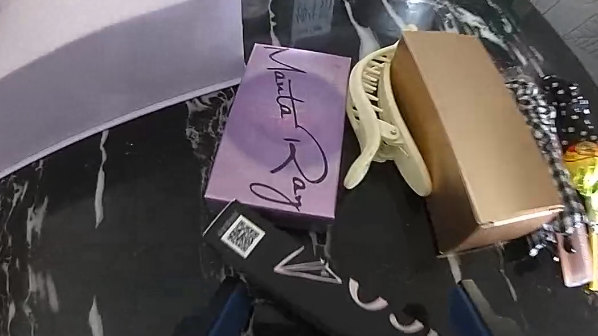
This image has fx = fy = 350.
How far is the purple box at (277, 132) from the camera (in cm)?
15.0
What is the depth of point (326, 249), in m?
0.141
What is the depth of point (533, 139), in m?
0.136
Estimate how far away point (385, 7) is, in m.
0.221
